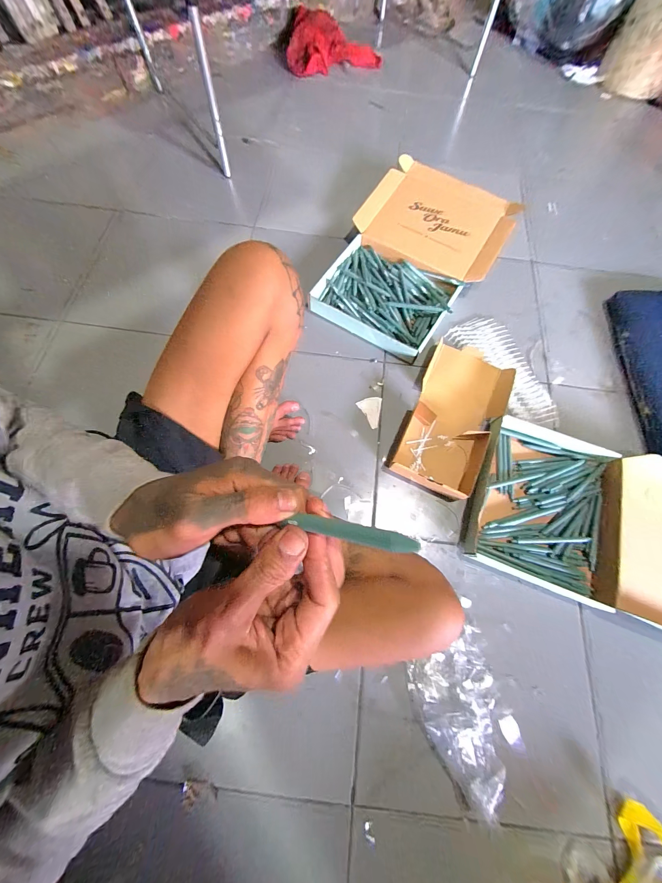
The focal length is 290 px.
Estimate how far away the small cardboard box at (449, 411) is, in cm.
65.3
